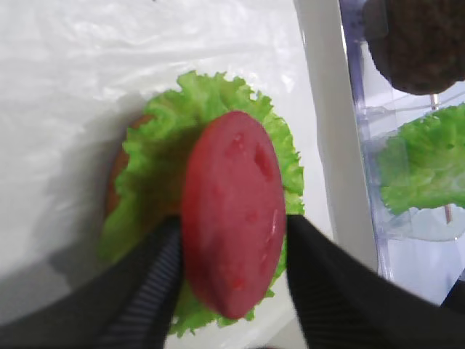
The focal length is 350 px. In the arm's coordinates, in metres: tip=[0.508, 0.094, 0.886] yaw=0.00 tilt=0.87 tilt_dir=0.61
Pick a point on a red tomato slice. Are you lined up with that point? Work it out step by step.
Red tomato slice: at (233, 195)
Going straight down, the gripper lands at: (236, 240)
Error right in the picture: about -0.004 m
Error up in the picture: about 0.015 m
Picture right, in the arm's axes = (cos(yaw), sin(yaw)) = (cos(0.00), sin(0.00)) = (1.000, 0.000)
Picture up, in the arm's axes = (-sin(yaw), cos(yaw)) = (0.000, 1.000)
Move = error right * picture right + error up * picture up = -0.004 * (1.000, 0.000) + 0.015 * (0.000, 1.000) = (-0.004, 0.015) m
Goal = tip + move = (0.508, 0.094) + (-0.004, 0.015) = (0.504, 0.109) m
Length of the move = sqrt((-0.004)^2 + 0.015^2) = 0.016 m
Lined up (within 0.02 m)? 0.016 < 0.02, so yes
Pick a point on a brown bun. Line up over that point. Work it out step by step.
Brown bun: at (121, 159)
Going straight down, the gripper lands at: (236, 240)
Error right in the picture: about -0.020 m
Error up in the picture: about 0.029 m
Picture right, in the arm's axes = (cos(yaw), sin(yaw)) = (cos(0.00), sin(0.00)) = (1.000, 0.000)
Picture up, in the arm's axes = (-sin(yaw), cos(yaw)) = (0.000, 1.000)
Move = error right * picture right + error up * picture up = -0.020 * (1.000, 0.000) + 0.029 * (0.000, 1.000) = (-0.020, 0.029) m
Goal = tip + move = (0.508, 0.094) + (-0.020, 0.029) = (0.488, 0.123) m
Length of the move = sqrt((-0.020)^2 + 0.029^2) = 0.035 m
Lined up before moving (within 0.02 m)? 0.035 >= 0.02, so no
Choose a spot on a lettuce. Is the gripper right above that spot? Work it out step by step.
Lettuce: at (158, 147)
Going straight down, the gripper lands at: (236, 240)
Error right in the picture: about -0.013 m
Error up in the picture: about 0.033 m
Picture right, in the arm's axes = (cos(yaw), sin(yaw)) = (cos(0.00), sin(0.00)) = (1.000, 0.000)
Picture up, in the arm's axes = (-sin(yaw), cos(yaw)) = (0.000, 1.000)
Move = error right * picture right + error up * picture up = -0.013 * (1.000, 0.000) + 0.033 * (0.000, 1.000) = (-0.013, 0.033) m
Goal = tip + move = (0.508, 0.094) + (-0.013, 0.033) = (0.495, 0.127) m
Length of the move = sqrt((-0.013)^2 + 0.033^2) = 0.035 m
Lined up (within 0.02 m)? 0.035 >= 0.02, so no
